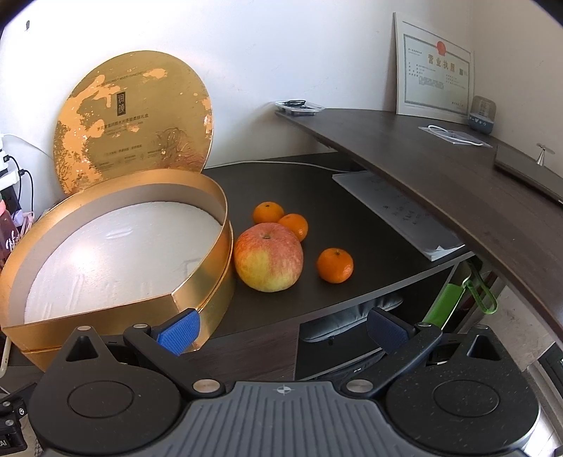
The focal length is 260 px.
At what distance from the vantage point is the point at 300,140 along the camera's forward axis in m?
0.643

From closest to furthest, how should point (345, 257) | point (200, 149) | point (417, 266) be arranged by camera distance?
point (345, 257)
point (417, 266)
point (200, 149)

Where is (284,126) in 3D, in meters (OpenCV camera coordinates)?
(-0.001, -0.301, 0.604)

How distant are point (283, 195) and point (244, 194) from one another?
7.4cm

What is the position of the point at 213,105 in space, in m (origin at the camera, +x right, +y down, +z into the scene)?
(-0.162, -0.321, 0.515)

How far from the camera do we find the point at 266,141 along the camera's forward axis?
61.5 centimetres

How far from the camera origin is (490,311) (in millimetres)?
568

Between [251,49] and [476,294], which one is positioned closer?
[251,49]

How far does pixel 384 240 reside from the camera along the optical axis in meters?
0.384

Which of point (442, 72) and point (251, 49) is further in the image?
point (442, 72)

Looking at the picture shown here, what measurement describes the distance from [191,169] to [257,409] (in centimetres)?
46.9

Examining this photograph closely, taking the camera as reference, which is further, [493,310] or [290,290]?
[493,310]

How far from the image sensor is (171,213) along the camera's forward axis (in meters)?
0.407

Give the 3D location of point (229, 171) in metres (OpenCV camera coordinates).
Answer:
(-0.129, -0.176, 0.581)

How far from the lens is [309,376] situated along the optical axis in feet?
1.608

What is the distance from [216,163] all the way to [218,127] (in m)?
0.092

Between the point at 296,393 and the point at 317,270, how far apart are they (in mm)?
275

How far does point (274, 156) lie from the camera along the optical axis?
0.648 metres

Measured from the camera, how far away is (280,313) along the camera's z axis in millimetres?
281

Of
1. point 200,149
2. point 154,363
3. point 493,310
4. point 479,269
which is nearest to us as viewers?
point 154,363

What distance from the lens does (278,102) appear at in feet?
1.824

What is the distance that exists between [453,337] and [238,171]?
22.51 inches

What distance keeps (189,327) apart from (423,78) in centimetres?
86.4
